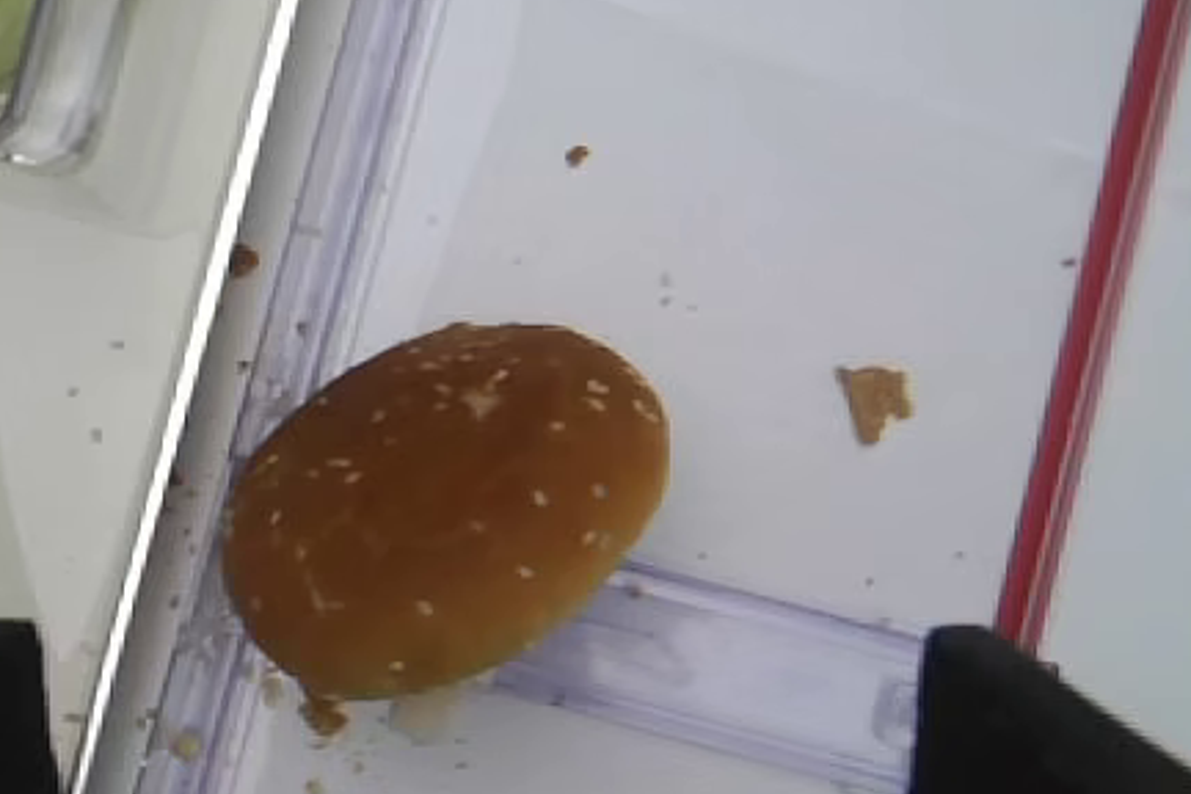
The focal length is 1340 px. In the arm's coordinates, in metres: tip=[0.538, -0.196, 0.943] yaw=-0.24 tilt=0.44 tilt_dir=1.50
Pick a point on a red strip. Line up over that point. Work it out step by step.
Red strip: at (1153, 31)
Going straight down, the gripper lands at: (525, 594)
Error right in the picture ≈ 0.135 m
Error up in the picture ≈ 0.117 m
Picture right, in the arm's axes = (cos(yaw), sin(yaw)) = (cos(-0.24), sin(-0.24)) = (0.971, -0.238)
Picture up, in the arm's axes = (-sin(yaw), cos(yaw)) = (0.238, 0.971)
Move = error right × picture right + error up × picture up = 0.135 × (0.971, -0.238) + 0.117 × (0.238, 0.971) = (0.159, 0.081) m
Target = tip + move = (0.538, -0.196) + (0.159, 0.081) = (0.697, -0.115) m
Distance to move = √(0.159² + 0.081²) = 0.178 m
Already lined up (within 0.02 m)? 0.178 ≥ 0.02, so no
